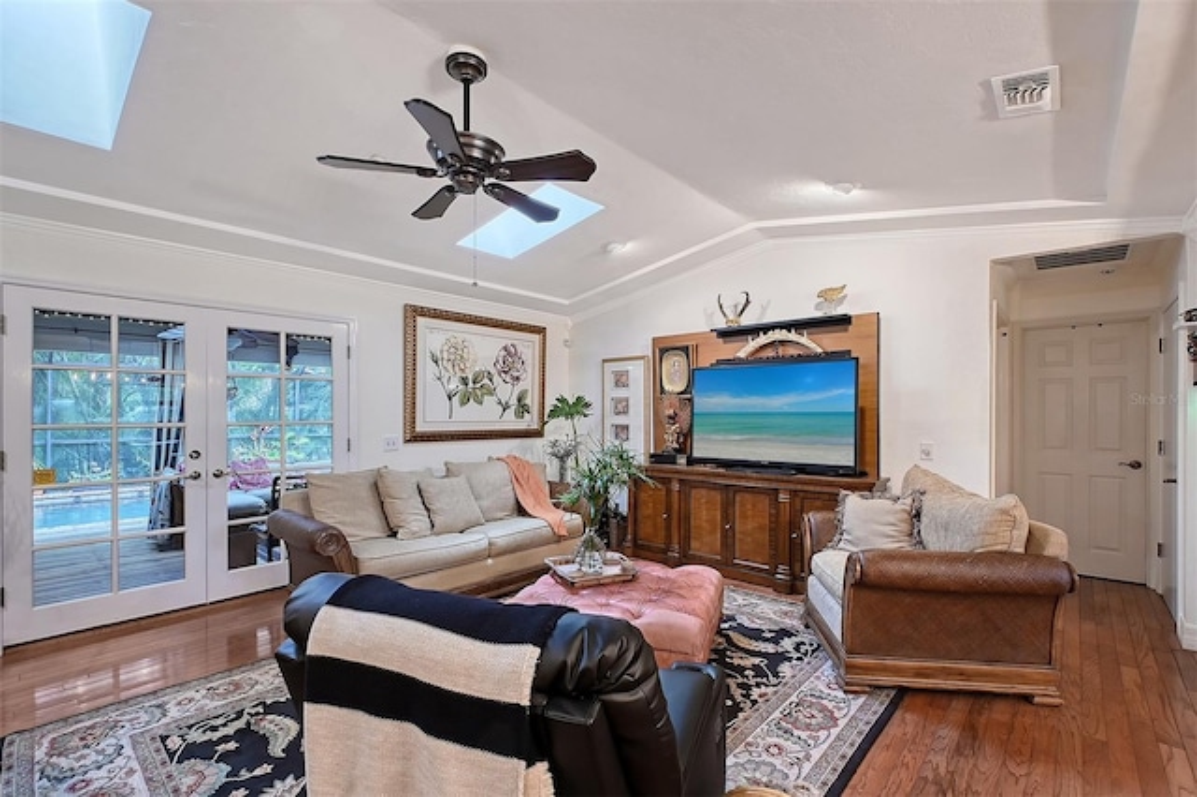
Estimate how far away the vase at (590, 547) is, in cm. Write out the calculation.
Edge pixels: (592, 526), (587, 574)
Actual size: about 27.2 cm
Size in the image = sqrt((592 - 587)^2 + (574 - 526)^2) = 48 px
Focal length: about 560 px
Depth = focal length * actual size / size in the image = 560 * 27.2 / 48 = 317.3 cm
